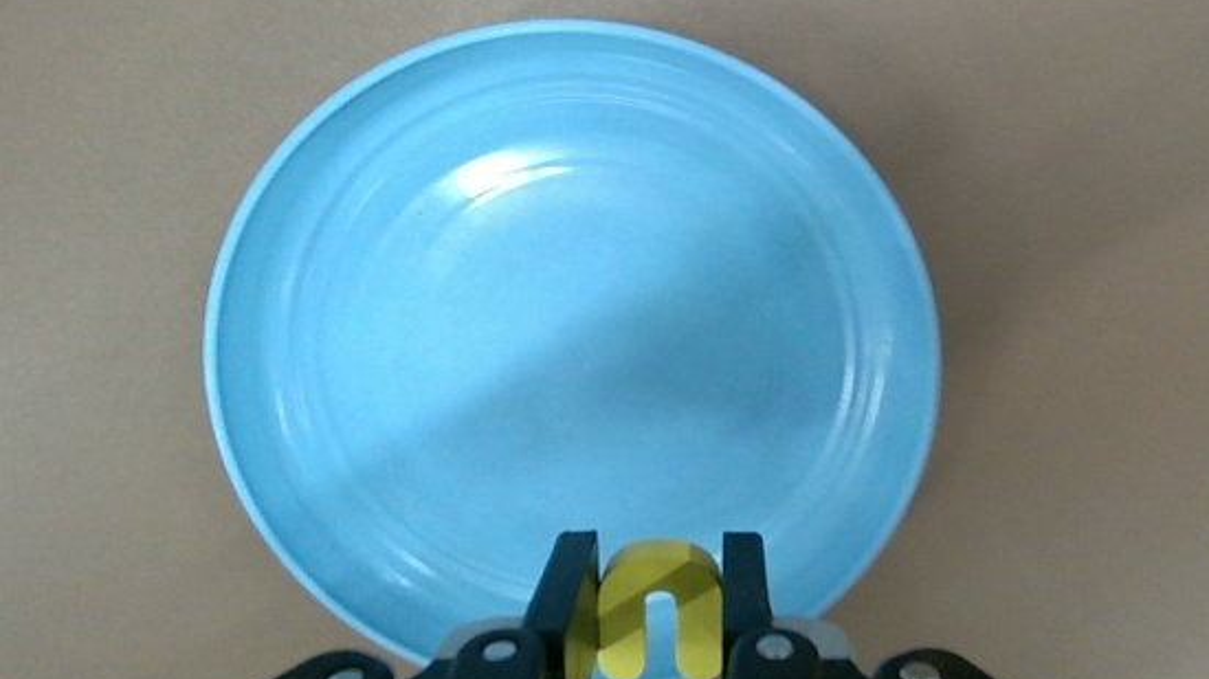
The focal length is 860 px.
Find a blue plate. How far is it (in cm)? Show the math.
Position in the image: (563, 277)
Endpoints: (207, 372), (928, 287)
Span in the image = √((928 − 207)² + (372 − 287)²) = 726 px
Physical span ≈ 19.2 cm
Distance from the camera = focal length × physical span / span in the image = 860 × 19.2 / 726 = 22.7 cm
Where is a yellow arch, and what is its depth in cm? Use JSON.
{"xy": [647, 568], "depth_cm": 15.1}
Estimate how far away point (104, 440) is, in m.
0.251
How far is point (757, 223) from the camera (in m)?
0.239
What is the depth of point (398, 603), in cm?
25.0
